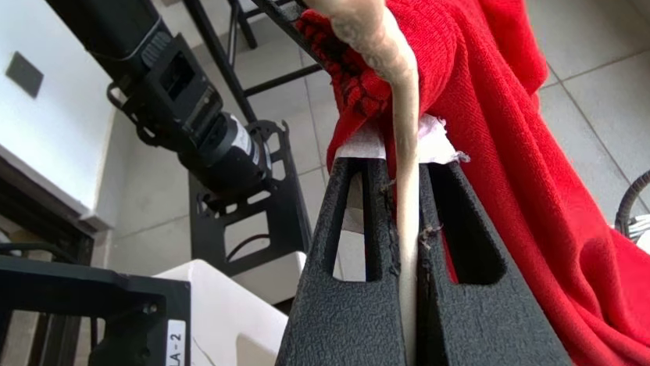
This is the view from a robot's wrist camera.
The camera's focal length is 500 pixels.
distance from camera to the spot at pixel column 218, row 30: 166.5 centimetres
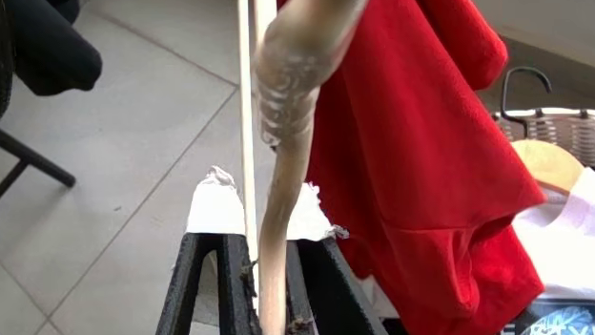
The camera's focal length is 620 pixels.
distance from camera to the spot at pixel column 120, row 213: 124.6 centimetres
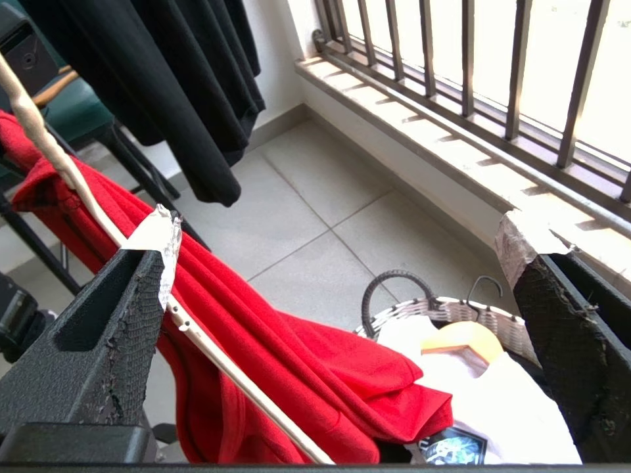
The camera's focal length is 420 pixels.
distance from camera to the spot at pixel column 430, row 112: 111.0 centimetres
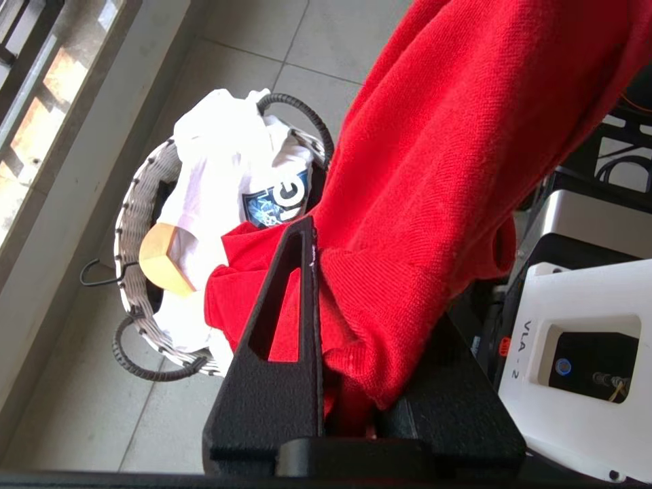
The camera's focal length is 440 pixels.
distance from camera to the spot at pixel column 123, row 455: 89.4 centimetres
